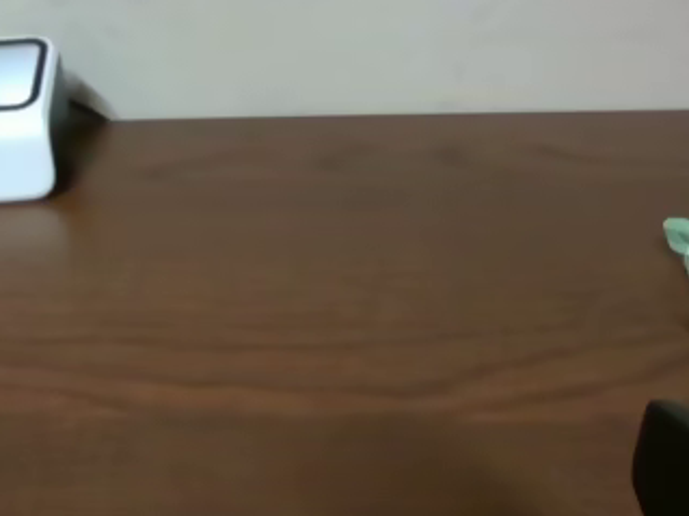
Looking through the camera, the spot at (605, 447) is about 32 centimeters away.
The distance of the spot at (521, 96) from the spot at (683, 119) is about 14 centimeters.
The spot at (534, 24) has a depth from the camera of 56 centimeters.
From the spot at (592, 16) to the spot at (534, 24) it is 4 centimeters.
Going straight from the spot at (318, 3) to the spot at (255, 55) covers 6 centimeters.
